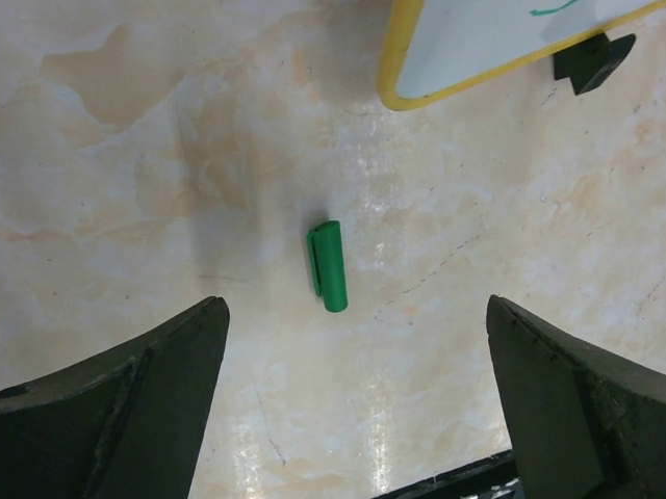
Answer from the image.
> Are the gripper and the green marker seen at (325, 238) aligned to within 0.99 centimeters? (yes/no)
no
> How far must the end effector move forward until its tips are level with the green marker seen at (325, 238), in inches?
1.8 inches
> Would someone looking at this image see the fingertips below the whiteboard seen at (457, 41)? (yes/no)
yes
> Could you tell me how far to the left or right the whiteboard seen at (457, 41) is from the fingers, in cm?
right 3.1 centimeters
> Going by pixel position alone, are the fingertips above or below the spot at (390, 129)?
below
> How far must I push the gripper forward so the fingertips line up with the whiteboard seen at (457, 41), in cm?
5.7 centimeters
